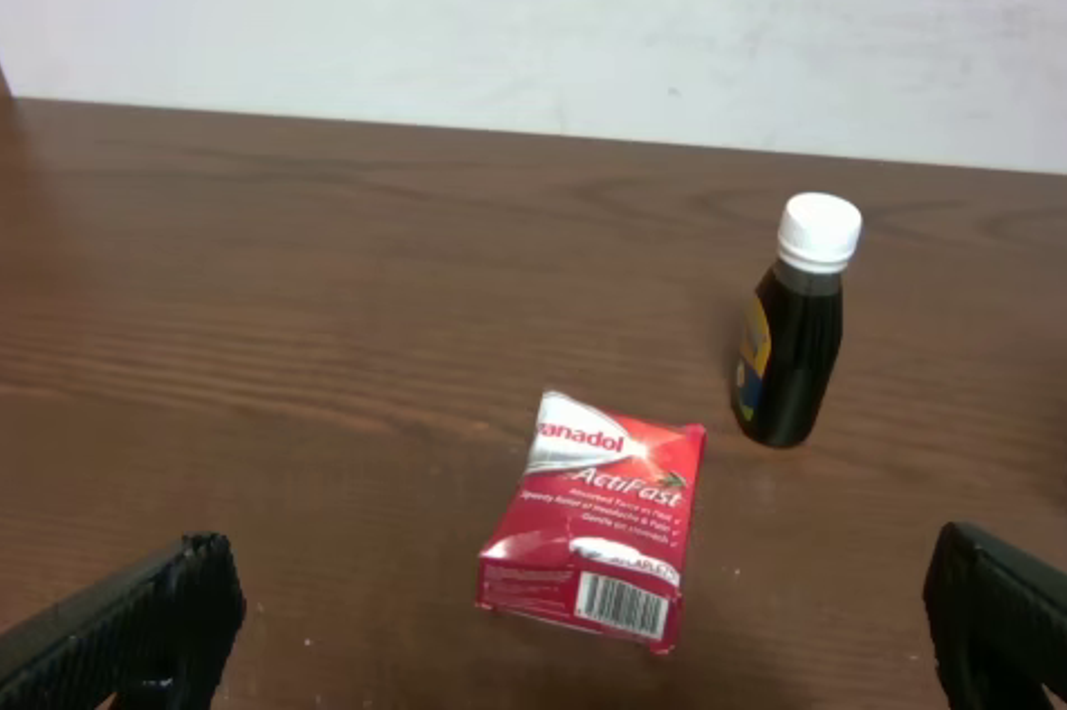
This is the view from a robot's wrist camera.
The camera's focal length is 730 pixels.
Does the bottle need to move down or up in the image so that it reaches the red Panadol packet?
down
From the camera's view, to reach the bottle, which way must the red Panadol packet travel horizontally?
right
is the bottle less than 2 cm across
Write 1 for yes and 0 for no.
0
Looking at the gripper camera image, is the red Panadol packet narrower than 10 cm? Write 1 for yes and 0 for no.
1
